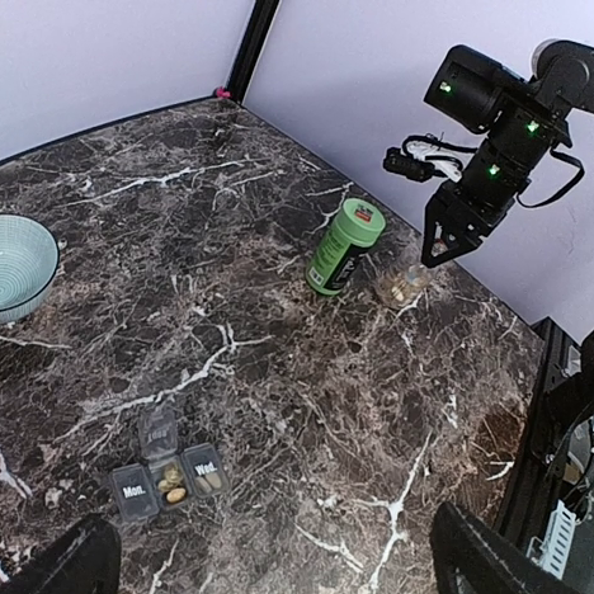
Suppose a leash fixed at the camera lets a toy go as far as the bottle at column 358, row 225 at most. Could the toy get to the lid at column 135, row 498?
yes
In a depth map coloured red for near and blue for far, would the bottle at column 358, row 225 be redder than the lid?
no
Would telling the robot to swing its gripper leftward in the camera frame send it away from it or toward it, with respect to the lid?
toward it
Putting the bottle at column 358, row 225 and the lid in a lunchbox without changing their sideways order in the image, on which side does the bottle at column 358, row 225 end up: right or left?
right
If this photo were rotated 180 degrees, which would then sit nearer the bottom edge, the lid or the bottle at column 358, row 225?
the bottle
